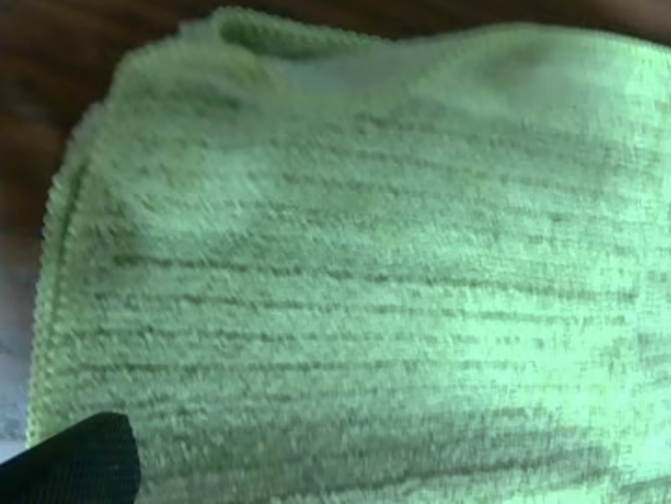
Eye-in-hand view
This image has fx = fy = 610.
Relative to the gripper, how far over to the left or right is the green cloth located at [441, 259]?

Right 0.010 m

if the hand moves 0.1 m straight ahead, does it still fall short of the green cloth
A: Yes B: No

B

